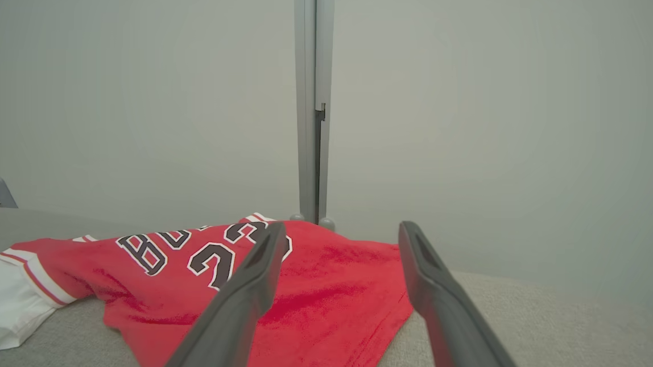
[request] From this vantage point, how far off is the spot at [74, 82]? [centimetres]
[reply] Estimated at 66.1 cm.
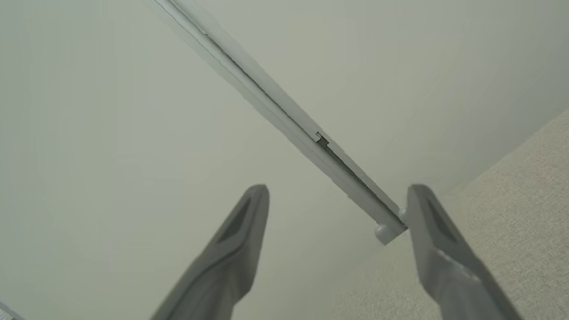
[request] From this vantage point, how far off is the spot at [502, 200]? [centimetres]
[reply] Estimated at 32.5 cm.
